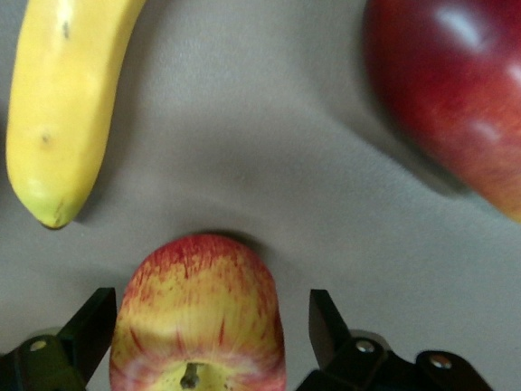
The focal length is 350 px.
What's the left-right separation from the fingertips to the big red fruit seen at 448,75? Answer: I'd say 77 millimetres to the right.
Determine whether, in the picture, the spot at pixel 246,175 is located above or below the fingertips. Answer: The spot at pixel 246,175 appears above the fingertips in the picture.
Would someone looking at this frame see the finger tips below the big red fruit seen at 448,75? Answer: Yes.
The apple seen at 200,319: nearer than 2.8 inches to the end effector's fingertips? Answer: Yes.
